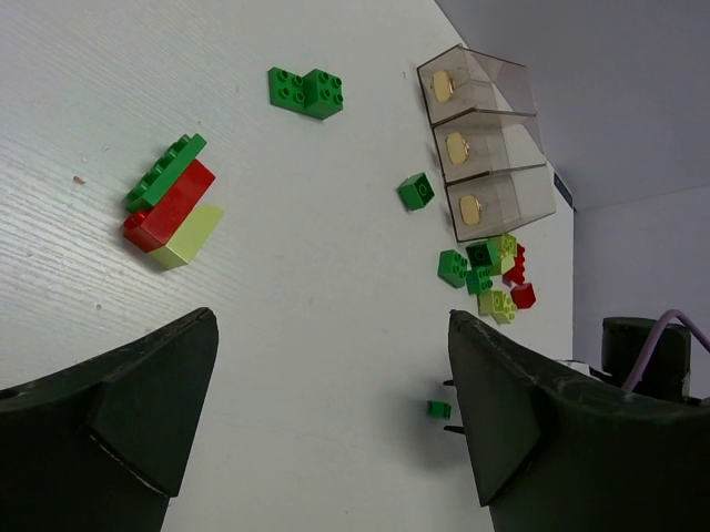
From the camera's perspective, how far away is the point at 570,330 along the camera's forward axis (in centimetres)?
84.8

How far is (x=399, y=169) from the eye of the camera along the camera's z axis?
0.51 meters

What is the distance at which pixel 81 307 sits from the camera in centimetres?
26.2

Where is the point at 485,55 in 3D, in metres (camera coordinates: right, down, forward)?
(0.186, -0.287, 0.579)

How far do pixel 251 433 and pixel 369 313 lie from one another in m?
0.17

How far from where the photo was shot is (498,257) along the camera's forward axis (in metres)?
0.61

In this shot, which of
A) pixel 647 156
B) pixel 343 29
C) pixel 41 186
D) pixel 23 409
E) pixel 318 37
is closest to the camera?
pixel 23 409

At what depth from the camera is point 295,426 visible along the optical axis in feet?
1.19

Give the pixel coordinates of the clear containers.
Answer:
[489,144]

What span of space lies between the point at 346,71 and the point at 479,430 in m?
0.44

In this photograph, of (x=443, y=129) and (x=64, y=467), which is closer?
(x=64, y=467)

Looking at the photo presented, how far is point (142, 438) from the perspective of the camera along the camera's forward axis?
96 mm

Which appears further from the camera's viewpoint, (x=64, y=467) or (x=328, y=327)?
(x=328, y=327)

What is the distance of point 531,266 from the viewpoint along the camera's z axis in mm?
748

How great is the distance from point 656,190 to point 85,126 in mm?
1022

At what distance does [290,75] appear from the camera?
1.292ft

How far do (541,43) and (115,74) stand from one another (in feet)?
2.03

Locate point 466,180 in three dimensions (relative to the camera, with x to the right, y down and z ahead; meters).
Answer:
(0.152, -0.115, 0.553)
